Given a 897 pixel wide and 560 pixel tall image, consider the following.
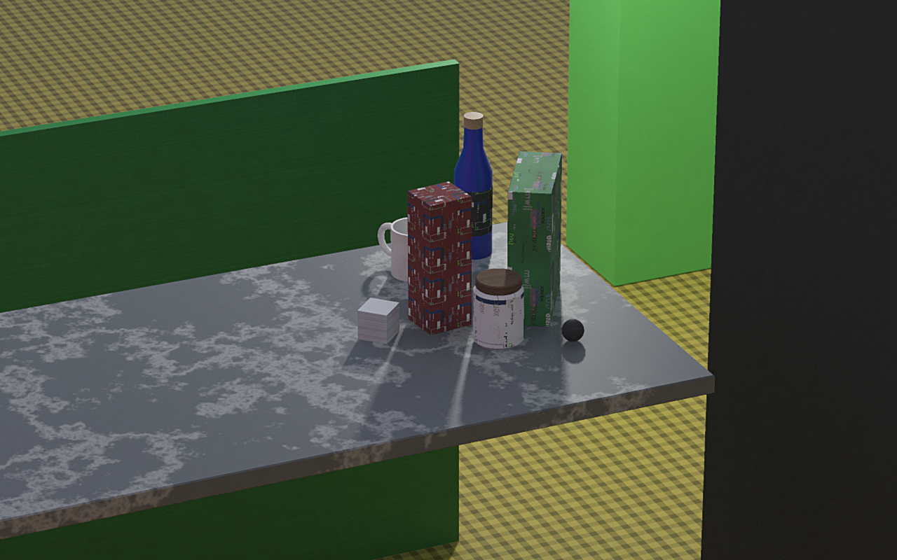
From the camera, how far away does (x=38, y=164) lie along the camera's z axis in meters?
5.27

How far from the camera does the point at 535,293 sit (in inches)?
194.04

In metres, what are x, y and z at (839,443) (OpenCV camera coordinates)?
(0.616, 0.258, 5.204)

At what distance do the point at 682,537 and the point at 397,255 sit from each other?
1.08m

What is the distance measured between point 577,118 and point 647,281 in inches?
14.61

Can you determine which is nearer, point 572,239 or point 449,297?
point 449,297

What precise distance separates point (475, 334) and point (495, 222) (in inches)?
91.07

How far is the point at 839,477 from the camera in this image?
5223 millimetres

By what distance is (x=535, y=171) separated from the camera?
493.4cm

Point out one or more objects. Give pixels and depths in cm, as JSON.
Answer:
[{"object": "box", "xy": [536, 232], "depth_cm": 488.7}, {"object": "block", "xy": [378, 320], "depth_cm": 488.5}]

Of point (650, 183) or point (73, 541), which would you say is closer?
point (73, 541)

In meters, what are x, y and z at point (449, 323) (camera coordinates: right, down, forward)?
(0.002, 0.064, 4.932)

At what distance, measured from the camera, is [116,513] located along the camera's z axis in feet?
14.69

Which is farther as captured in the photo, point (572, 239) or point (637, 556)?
point (572, 239)

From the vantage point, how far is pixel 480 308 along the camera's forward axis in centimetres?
485.4

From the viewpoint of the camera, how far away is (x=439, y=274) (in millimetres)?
4889

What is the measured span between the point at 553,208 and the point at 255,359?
1.630ft

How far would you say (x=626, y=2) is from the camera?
6620mm
